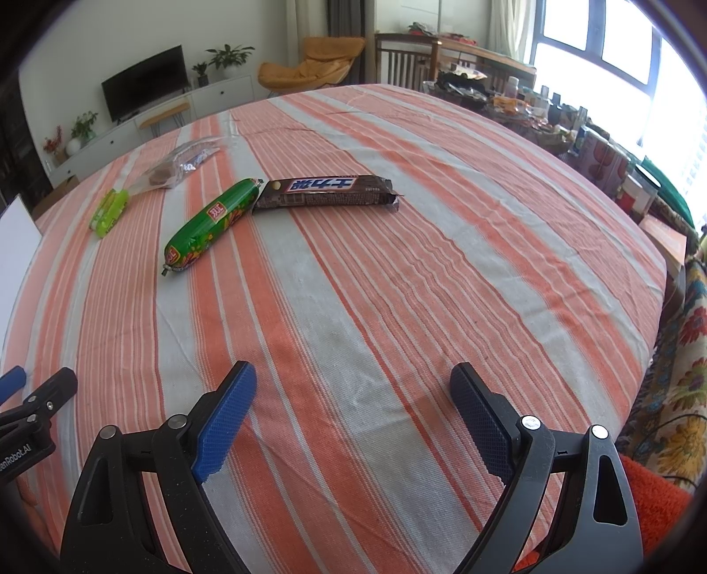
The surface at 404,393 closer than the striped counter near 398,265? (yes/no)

yes

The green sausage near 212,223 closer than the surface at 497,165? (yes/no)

yes

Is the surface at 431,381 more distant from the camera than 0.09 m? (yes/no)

yes

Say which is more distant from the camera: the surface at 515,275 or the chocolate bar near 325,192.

chocolate bar near 325,192

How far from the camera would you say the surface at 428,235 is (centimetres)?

17.5

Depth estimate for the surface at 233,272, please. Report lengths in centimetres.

15.7

